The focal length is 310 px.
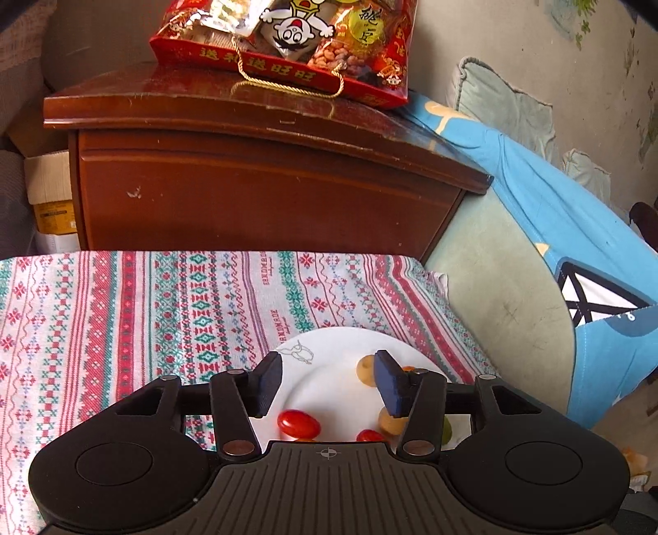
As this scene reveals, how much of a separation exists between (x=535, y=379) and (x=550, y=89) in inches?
36.65

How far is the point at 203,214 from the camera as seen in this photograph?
0.900 feet

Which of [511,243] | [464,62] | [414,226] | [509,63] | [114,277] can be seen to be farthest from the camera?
[509,63]

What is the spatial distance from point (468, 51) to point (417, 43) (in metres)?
0.148

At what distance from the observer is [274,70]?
0.362m

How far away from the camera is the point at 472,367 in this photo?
0.303m

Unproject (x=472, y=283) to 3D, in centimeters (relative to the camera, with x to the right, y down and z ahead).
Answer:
(18.5, -0.2, 37.1)

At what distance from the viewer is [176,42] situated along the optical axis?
0.916 ft

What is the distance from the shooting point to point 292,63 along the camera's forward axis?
34.5 cm

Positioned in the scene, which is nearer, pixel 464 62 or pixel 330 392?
pixel 330 392

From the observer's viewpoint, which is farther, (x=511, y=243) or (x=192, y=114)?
(x=511, y=243)

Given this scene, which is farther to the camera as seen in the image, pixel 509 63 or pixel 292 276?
pixel 509 63

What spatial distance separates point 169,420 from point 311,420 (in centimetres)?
14.5

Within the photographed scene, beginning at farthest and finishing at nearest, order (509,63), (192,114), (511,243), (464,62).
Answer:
(509,63)
(464,62)
(511,243)
(192,114)

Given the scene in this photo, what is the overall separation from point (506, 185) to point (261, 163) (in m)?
0.284

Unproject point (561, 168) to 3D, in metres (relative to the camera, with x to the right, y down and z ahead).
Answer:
(0.698, -0.351, 0.688)

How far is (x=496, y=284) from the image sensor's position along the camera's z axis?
0.336m

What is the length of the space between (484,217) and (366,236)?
0.520 ft

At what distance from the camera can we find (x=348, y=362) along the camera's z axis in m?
0.263

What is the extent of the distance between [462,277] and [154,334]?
0.365m

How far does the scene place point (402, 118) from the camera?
1.493 ft

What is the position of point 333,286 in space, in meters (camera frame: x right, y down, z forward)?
(0.003, 0.002, 0.329)

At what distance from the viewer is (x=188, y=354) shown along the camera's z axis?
21.6 cm
